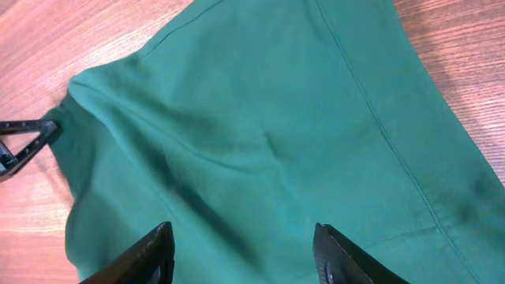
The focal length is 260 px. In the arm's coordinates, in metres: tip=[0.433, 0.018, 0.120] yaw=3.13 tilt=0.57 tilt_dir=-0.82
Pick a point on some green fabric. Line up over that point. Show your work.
Green fabric: pixel (271, 125)
Spot straight below the gripper: (313, 179)
Offset right in the image ≈ -0.039 m
Offset up in the image ≈ 0.046 m
Image right, in the arm's axes = (cos(yaw), sin(yaw)) = (cos(3.13), sin(3.13)) = (-1.000, 0.012)
Image up, in the arm's axes = (-sin(yaw), cos(yaw)) = (-0.012, -1.000)
Move = offset right × image right + offset up × image up = -0.039 × (-1.000, 0.012) + 0.046 × (-0.012, -1.000) = (0.038, -0.046) m
Target = tip + move = (0.433, 0.018) + (0.038, -0.046) = (0.471, -0.028) m
Length of the move = √(0.038² + (-0.046)²) = 0.060 m
Lined up before the move (within 0.02 m)? 0.060 ≥ 0.02, so no
